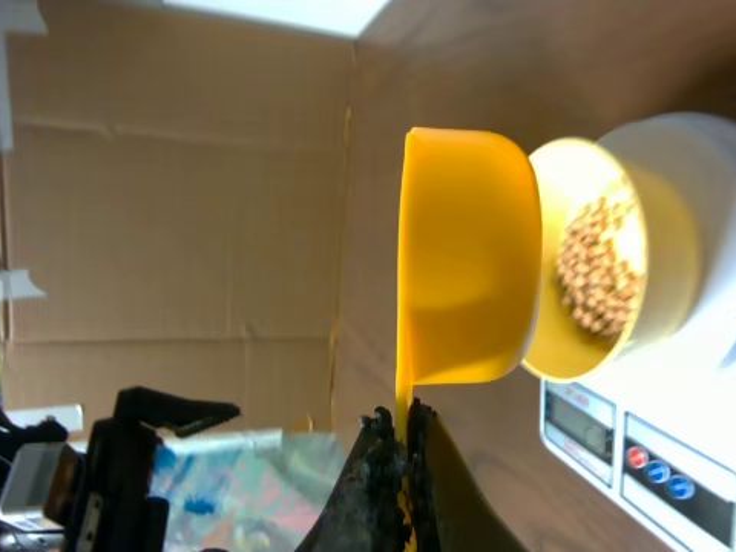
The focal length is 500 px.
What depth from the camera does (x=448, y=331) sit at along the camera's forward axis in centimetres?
9.9

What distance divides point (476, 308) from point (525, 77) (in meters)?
0.38

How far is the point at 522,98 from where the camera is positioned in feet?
1.38

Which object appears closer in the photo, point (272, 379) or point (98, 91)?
point (98, 91)

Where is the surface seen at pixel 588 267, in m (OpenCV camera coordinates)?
(0.121, -0.005, 0.268)

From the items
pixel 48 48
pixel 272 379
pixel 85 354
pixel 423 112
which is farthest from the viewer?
pixel 272 379

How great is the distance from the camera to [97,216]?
2.968 feet

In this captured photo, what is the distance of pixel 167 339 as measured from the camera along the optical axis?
0.97m

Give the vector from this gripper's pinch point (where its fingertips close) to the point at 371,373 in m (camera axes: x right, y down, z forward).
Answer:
(0.004, 0.123, 0.712)

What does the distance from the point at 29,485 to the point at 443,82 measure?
20.82 inches

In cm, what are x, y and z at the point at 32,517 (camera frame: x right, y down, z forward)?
(-18.8, 13.6, 28.5)

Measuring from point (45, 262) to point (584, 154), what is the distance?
94.5 cm

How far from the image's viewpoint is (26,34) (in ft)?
2.73

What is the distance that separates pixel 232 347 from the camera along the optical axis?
101.2 centimetres

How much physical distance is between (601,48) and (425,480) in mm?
352

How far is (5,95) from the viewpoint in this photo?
2.747ft

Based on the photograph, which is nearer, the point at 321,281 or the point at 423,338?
the point at 423,338

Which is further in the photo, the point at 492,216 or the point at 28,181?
the point at 28,181

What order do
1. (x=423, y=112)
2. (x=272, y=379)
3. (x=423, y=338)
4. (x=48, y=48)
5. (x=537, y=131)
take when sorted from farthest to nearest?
1. (x=272, y=379)
2. (x=48, y=48)
3. (x=423, y=112)
4. (x=537, y=131)
5. (x=423, y=338)

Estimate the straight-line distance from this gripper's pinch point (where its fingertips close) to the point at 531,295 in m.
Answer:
0.04

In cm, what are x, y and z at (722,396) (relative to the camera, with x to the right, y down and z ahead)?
(16.3, 5.5, 22.0)

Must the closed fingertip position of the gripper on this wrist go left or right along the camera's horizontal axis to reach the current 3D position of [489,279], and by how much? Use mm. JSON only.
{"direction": "right", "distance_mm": 21}

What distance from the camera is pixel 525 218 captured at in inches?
4.01

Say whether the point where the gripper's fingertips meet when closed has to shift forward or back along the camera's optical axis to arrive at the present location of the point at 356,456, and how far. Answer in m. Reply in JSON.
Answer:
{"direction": "back", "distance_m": 0.018}

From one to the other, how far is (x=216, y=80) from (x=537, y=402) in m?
0.81

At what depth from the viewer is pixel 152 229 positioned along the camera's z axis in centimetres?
93.3

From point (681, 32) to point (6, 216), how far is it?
993mm
